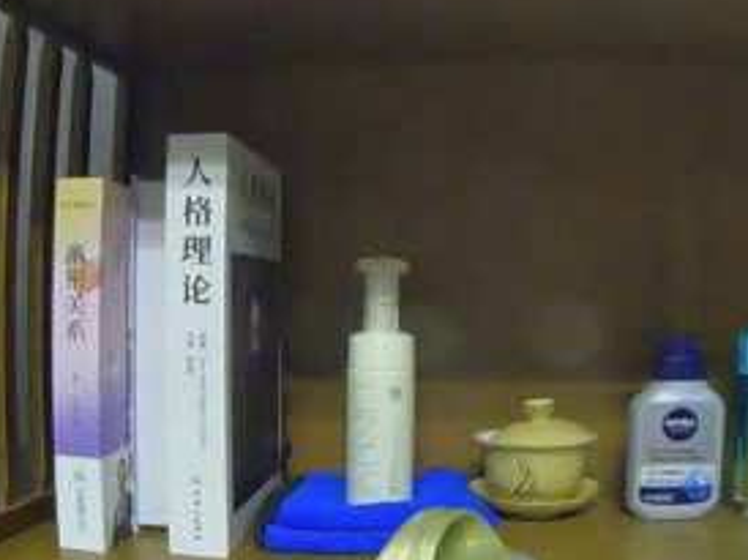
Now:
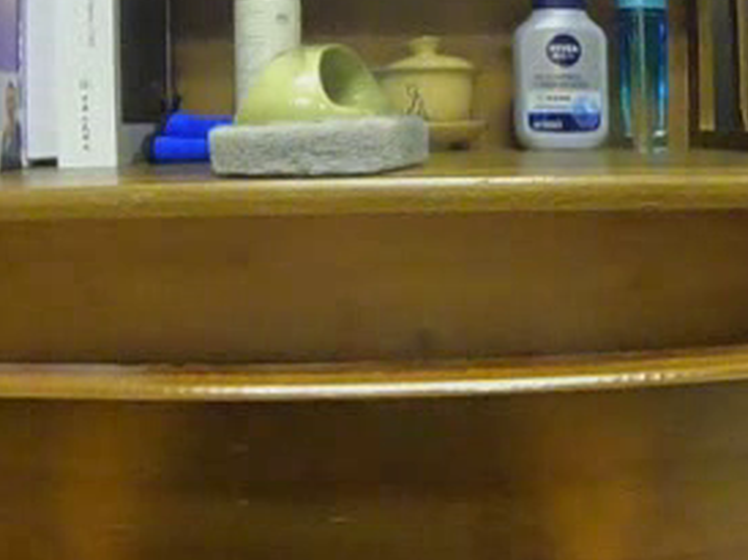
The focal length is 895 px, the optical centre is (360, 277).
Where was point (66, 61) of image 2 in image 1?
[177, 455]
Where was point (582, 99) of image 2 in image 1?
[695, 472]
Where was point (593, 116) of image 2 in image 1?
[705, 488]
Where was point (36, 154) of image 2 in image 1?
[148, 525]
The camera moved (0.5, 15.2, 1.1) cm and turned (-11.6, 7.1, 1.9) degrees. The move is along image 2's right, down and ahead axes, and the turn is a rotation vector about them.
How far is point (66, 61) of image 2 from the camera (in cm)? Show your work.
Match in image 1: (177, 455)
Lens distortion: too large to triangulate
Estimated depth ≈ 45.5 cm
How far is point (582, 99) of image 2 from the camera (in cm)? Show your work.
Match in image 1: (695, 472)
Lens distortion: too large to triangulate
Estimated depth ≈ 55.5 cm
